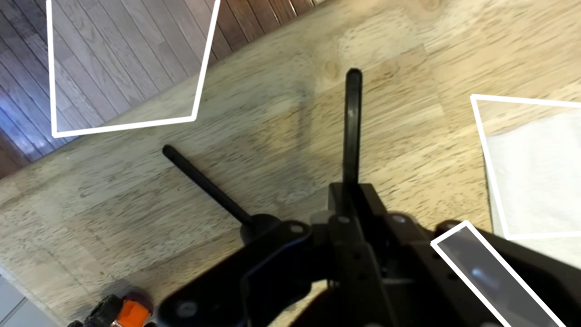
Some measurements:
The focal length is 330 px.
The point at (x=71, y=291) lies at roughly 280 mm from the camera.
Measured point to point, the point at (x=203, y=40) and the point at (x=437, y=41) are 1020 mm apart.
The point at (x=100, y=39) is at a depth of 1094 mm.
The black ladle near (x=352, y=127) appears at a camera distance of 163 mm.
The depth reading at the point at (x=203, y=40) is 1086 mm.
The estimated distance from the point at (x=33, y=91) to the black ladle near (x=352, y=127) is 1404 mm.
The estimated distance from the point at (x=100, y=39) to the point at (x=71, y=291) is 1064 mm.
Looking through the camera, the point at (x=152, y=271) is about 270 mm away.
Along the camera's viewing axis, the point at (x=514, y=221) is 251 mm out.
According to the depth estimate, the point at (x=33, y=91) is 1175 mm from the camera.
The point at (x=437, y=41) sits 200 mm from the camera.
